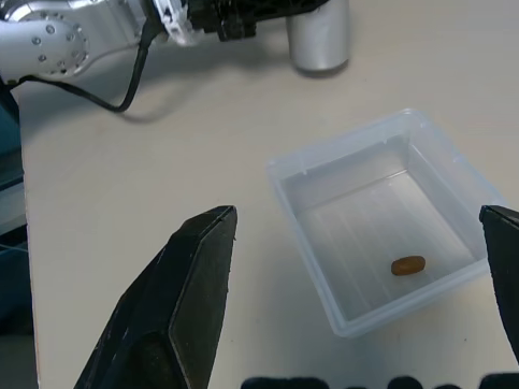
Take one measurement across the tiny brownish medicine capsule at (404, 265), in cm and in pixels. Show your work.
Real span ≈ 1.9 cm
Edges: (391, 265), (424, 265)
Span in the image = 424 − 391 = 33 px
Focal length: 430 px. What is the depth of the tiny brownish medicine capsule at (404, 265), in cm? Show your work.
Depth = focal length × real span ÷ span in the image = 430 × 1.9 ÷ 33 = 24.8 cm
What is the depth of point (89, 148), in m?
0.368
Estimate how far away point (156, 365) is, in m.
0.083
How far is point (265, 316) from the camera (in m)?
0.240
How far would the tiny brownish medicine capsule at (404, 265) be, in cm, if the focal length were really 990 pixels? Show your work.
Depth = focal length × real span ÷ span in the image = 990 × 1.9 ÷ 33 = 57.0 cm
